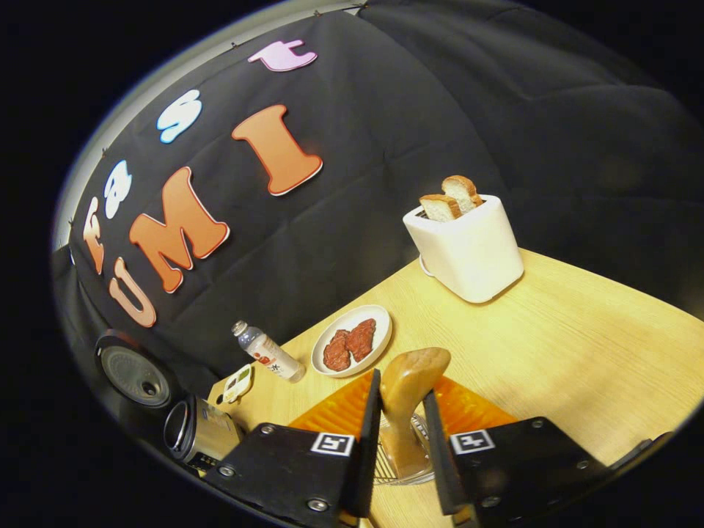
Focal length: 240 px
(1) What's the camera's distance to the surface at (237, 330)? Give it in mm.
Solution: Approximately 420 mm
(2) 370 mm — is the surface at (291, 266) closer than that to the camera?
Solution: No
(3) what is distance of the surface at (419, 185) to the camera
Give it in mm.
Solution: Approximately 608 mm
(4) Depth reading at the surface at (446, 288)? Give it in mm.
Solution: Approximately 424 mm
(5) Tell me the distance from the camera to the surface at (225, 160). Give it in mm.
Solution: Approximately 521 mm
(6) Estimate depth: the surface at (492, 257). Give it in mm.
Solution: Approximately 283 mm
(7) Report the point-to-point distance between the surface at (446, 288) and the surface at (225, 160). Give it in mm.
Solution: Approximately 666 mm
